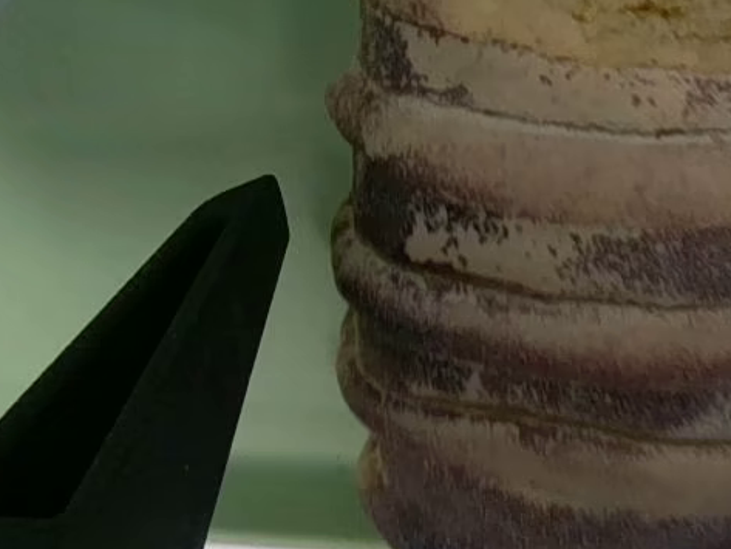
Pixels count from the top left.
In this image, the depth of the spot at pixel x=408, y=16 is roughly 9.4 cm.
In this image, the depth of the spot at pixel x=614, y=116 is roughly 9.0 cm.
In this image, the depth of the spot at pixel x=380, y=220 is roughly 10.9 cm.
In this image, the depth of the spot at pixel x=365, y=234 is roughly 11.3 cm.
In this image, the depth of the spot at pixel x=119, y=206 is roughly 15.0 cm.
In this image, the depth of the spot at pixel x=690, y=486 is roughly 10.6 cm.
